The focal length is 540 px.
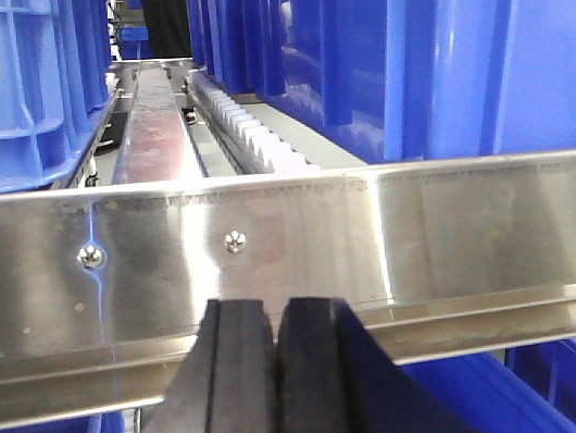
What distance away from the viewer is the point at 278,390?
0.088 metres

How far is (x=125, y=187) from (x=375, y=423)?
16.1 cm

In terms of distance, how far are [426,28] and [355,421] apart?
0.209 metres

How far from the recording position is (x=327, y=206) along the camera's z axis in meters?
0.230

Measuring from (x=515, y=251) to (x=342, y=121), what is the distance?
147 mm

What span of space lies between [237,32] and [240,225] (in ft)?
1.659

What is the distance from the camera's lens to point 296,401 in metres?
0.083

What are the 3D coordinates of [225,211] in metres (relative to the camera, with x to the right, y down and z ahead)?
(-0.026, -0.002, 0.218)

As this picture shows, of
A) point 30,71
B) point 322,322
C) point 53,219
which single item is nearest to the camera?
point 322,322

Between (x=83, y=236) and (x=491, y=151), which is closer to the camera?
(x=83, y=236)

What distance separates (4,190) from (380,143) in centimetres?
18.6

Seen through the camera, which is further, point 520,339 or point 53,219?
point 520,339

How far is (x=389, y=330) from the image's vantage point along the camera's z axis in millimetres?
248

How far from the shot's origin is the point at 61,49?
286mm

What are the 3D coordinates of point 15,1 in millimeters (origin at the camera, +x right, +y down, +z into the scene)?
(-121, -96, 230)

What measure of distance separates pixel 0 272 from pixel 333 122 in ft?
0.778

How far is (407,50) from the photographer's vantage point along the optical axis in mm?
264

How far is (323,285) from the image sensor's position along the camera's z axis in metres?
0.233

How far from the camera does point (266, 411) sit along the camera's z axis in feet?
0.261

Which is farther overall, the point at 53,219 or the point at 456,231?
the point at 456,231

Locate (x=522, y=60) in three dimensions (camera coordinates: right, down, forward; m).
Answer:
(0.109, -0.073, 0.248)

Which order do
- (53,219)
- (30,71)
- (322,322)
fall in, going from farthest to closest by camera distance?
(30,71) → (53,219) → (322,322)

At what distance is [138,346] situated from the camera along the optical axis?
0.220m
